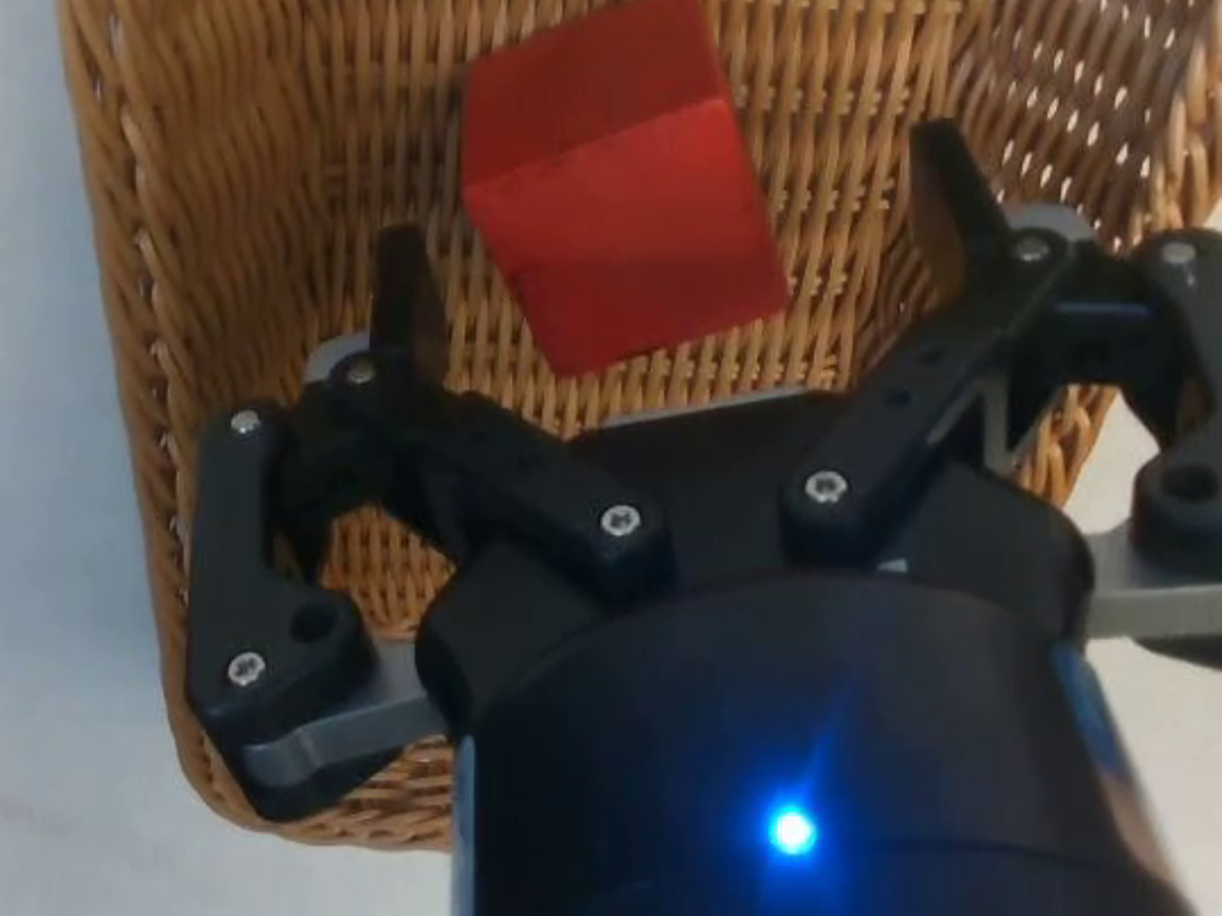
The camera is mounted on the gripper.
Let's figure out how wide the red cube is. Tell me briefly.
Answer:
Roughly 4.9 centimetres.
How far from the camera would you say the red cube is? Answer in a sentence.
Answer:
That's 24.3 centimetres.
